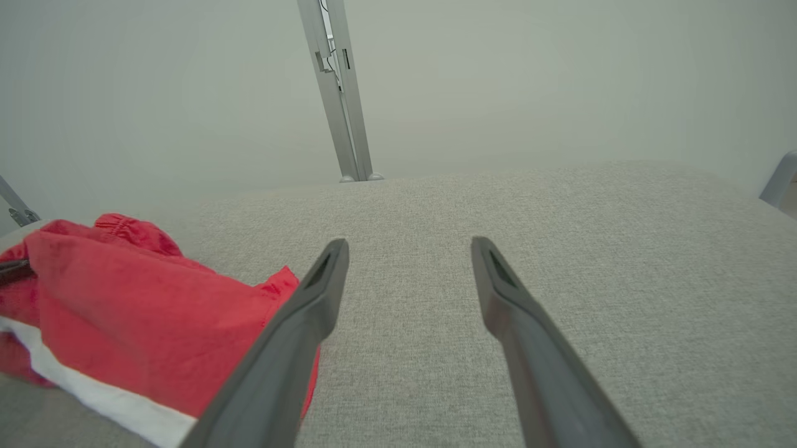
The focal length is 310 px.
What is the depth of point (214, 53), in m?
0.59
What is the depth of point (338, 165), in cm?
70.8
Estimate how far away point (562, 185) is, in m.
0.35
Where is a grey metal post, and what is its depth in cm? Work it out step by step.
Location: (339, 93)
Endpoints: (321, 93), (357, 85)
Size in pixels = √((357 - 321)² + (93 - 85)²) = 37 px
Actual size ≈ 7.7 cm
Depth = focal length · actual size / size in pixels = 310 · 7.7 / 37 = 64.5 cm
